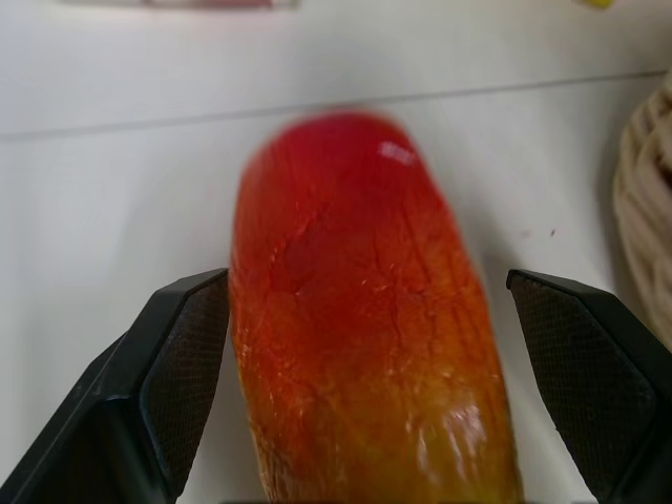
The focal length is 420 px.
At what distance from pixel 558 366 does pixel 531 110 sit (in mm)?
114

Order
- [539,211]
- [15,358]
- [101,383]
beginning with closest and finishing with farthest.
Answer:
[101,383] < [15,358] < [539,211]

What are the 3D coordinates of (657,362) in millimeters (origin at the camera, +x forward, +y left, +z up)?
(60, -47, -16)

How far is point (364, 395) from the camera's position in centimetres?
6.3

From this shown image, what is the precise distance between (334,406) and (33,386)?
89mm

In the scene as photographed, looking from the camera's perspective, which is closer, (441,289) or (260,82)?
(441,289)

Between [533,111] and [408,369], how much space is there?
0.134 meters

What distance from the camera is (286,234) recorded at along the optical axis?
77 millimetres

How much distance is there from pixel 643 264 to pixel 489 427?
82mm

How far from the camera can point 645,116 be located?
0.130 m

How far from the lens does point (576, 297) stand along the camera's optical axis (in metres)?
0.075

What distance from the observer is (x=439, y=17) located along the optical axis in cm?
18.2

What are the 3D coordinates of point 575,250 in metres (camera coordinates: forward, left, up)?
(0.128, -0.075, 0.001)

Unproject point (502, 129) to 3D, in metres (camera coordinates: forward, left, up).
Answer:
(0.152, -0.061, 0.046)

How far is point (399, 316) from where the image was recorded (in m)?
0.068

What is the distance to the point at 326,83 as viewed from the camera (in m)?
0.160

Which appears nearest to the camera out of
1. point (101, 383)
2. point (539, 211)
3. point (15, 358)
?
point (101, 383)

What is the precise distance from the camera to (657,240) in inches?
4.25

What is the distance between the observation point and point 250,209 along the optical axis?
83mm

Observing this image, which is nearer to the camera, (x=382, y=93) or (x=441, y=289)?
(x=441, y=289)

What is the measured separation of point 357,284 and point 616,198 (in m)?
0.105

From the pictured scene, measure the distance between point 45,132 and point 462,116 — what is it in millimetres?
151
